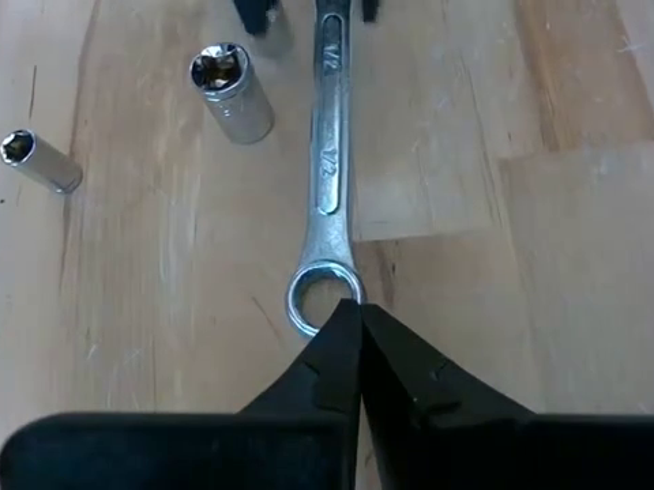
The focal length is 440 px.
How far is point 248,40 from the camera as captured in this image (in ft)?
0.387

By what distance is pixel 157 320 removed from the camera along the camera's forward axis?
101 millimetres

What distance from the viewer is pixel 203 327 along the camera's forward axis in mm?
100

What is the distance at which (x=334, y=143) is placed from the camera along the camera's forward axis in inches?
4.09

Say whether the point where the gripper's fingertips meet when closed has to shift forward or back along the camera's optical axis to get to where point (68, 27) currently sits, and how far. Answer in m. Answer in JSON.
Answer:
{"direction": "forward", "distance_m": 0.020}

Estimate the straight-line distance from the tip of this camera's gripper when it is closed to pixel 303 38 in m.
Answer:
0.076

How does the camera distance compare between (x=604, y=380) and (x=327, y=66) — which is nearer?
(x=604, y=380)

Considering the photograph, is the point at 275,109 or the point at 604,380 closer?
the point at 604,380

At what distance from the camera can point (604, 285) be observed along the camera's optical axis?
91 mm

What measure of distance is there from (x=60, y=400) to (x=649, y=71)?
6.24 inches

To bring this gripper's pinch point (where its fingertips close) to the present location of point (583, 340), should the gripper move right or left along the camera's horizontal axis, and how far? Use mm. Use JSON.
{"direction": "right", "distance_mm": 43}

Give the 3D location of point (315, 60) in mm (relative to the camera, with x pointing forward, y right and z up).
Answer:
(110, -3, 46)

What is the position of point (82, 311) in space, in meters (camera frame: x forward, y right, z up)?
(0.104, -0.058, -0.016)

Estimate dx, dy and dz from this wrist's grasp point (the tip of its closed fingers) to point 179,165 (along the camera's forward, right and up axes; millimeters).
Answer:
(1, -46, 40)

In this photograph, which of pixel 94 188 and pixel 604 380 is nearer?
pixel 604 380

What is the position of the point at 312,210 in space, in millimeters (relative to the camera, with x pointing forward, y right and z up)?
(102, -3, 8)

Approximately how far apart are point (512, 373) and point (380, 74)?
7.6 centimetres

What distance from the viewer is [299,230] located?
0.102 metres

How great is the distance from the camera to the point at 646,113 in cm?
10.3

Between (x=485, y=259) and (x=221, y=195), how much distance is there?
6.3 centimetres

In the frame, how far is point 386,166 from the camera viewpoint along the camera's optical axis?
0.103 meters

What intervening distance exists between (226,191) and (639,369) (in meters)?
0.096

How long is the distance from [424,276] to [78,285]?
8.2cm

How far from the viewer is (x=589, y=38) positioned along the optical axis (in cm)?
10.9
